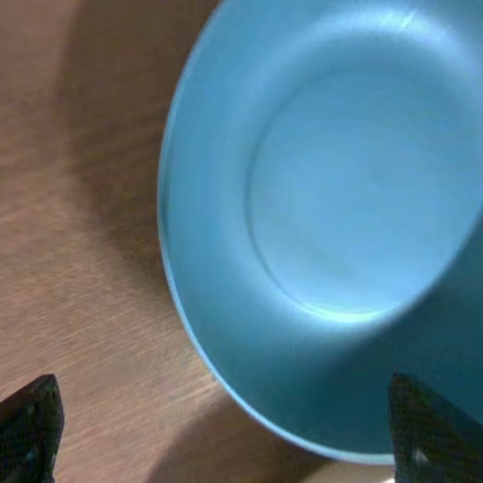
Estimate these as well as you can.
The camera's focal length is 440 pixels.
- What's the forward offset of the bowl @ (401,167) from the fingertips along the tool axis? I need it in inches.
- 5.1 in from the fingertips.
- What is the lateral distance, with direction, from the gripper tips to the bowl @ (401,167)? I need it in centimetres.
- It's 8.7 cm right.
